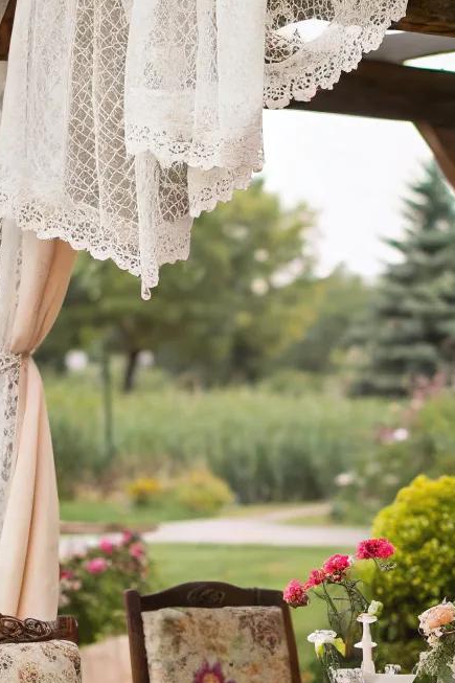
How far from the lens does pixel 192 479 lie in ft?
58.4

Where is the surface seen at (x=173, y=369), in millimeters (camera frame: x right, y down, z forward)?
(-619, 326, 20419)

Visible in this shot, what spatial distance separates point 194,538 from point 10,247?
1244 cm

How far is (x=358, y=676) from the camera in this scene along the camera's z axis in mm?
4236

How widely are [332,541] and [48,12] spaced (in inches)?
529

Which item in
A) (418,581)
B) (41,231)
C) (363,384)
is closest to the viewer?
(41,231)

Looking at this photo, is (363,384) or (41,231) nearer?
(41,231)

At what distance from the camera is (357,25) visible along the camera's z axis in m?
3.82

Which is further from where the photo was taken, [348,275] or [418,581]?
[348,275]

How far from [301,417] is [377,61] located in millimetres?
11884

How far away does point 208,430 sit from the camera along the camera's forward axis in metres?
18.2

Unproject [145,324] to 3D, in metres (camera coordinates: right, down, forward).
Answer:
(-0.91, -0.18, 20.02)

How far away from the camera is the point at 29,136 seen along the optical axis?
4577 millimetres

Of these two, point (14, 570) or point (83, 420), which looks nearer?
point (14, 570)

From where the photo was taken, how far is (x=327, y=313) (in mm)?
21713

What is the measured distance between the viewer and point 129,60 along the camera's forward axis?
13.6 feet

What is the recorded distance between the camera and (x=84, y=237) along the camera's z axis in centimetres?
451

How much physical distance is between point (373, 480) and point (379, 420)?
57.1 inches

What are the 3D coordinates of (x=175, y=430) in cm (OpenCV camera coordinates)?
(-53, 90, 1809)

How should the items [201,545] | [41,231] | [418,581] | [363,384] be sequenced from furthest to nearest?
1. [363,384]
2. [201,545]
3. [418,581]
4. [41,231]

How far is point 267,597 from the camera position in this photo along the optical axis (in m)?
5.47

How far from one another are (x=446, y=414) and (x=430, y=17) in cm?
1092

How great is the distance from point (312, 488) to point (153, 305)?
9.94 feet
